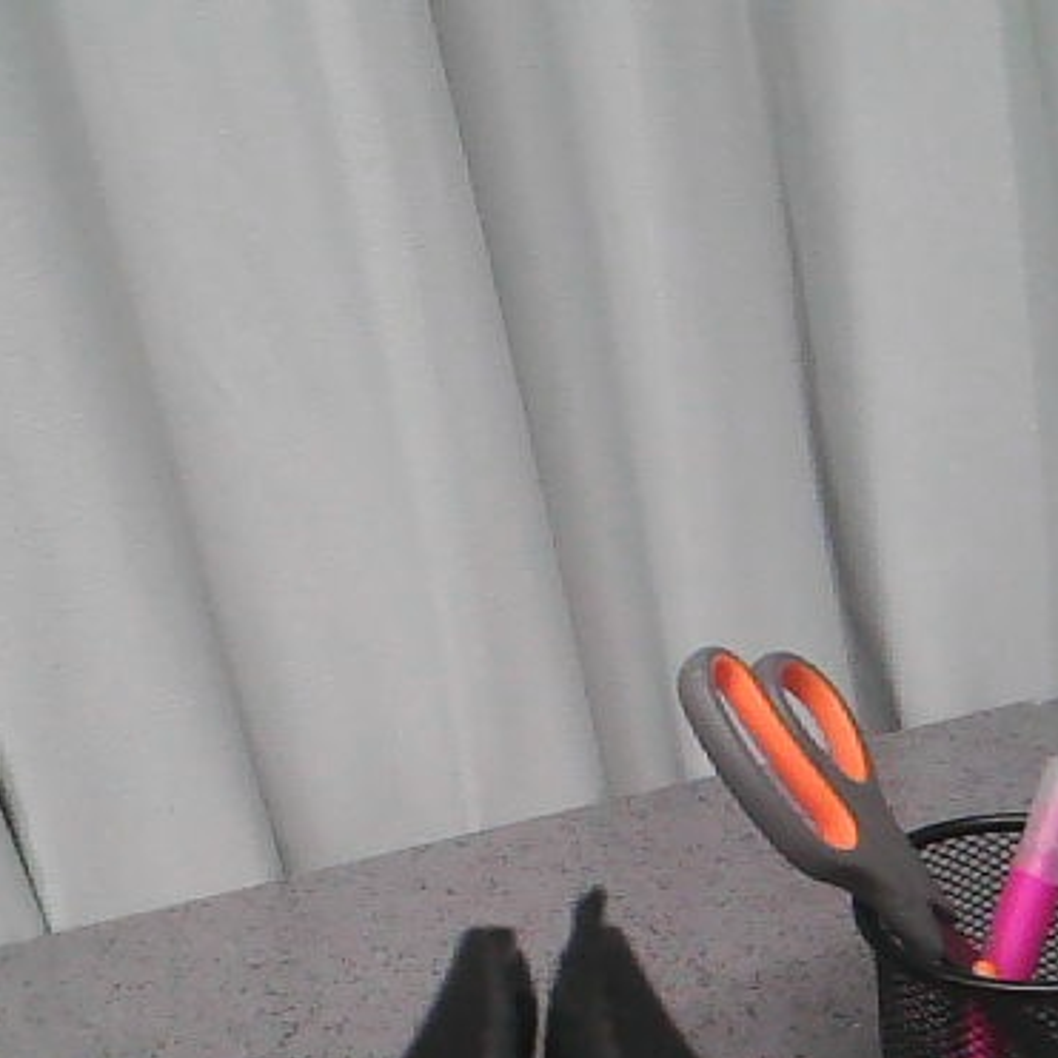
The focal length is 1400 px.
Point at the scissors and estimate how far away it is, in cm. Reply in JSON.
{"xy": [808, 791], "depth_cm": 38.1}
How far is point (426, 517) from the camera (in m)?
0.61
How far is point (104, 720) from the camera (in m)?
0.61
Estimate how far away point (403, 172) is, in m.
0.56
